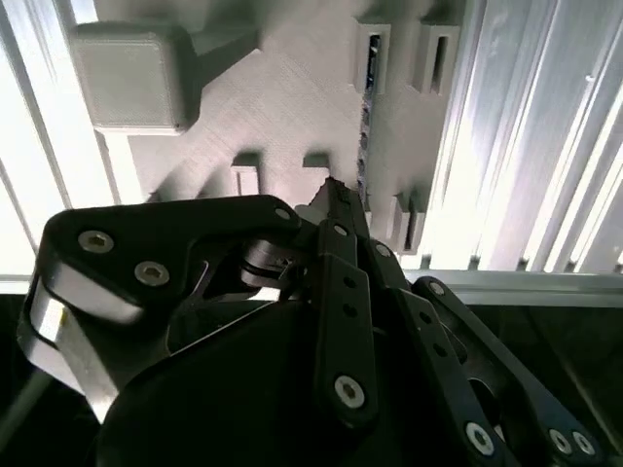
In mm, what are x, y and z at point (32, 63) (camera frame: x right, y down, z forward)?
(-172, -103, 236)

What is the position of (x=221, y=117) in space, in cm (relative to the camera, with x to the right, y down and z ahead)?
(-5.6, -7.2, 24.5)

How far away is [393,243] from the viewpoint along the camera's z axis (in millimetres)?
281

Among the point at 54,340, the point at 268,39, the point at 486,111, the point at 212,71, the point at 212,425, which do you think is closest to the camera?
the point at 212,425

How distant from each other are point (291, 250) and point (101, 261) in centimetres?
5.2

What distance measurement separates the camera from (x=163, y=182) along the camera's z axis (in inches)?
10.68

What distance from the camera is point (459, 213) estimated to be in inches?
11.19

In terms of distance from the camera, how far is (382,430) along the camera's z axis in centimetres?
6.9

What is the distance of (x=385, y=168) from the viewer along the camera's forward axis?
0.26m

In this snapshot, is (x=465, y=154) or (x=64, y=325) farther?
(x=465, y=154)

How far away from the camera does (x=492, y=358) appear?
0.336 feet

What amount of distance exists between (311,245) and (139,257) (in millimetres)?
54

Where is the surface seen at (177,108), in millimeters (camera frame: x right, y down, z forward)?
(-37, -34, 107)

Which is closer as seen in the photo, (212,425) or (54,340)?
(212,425)

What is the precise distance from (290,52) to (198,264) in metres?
0.17

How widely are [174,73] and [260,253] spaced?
0.177 ft

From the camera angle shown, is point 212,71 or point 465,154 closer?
point 212,71

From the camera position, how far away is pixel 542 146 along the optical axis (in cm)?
25.6

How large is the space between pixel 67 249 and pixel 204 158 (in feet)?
0.65

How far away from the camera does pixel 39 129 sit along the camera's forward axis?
258 mm

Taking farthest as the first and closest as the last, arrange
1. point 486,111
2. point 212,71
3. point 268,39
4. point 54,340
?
point 486,111, point 268,39, point 212,71, point 54,340

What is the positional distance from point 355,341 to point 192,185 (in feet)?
0.72

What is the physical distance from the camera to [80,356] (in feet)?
0.24
